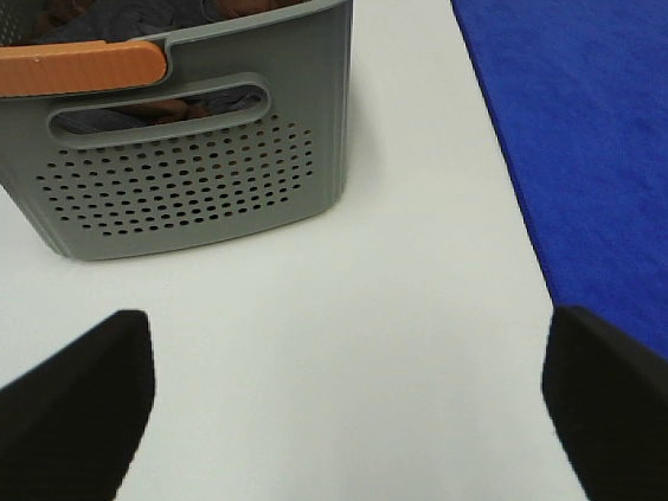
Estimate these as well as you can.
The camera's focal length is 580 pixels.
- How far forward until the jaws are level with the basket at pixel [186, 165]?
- approximately 254 mm
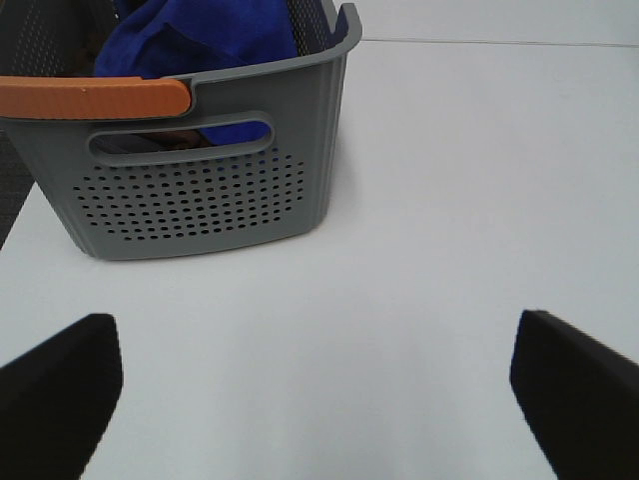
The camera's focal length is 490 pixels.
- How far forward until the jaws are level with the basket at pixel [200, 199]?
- approximately 266 mm
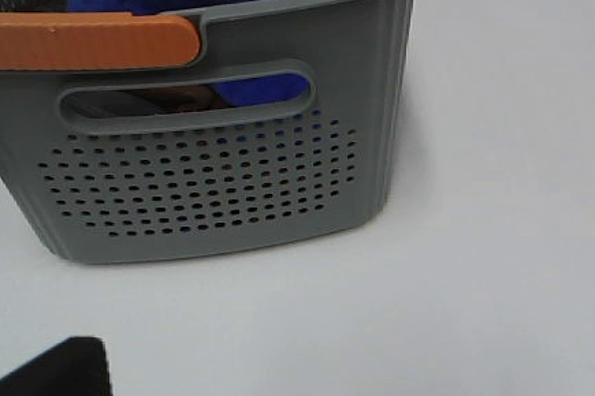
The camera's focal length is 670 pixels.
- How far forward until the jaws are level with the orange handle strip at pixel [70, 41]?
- approximately 199 mm
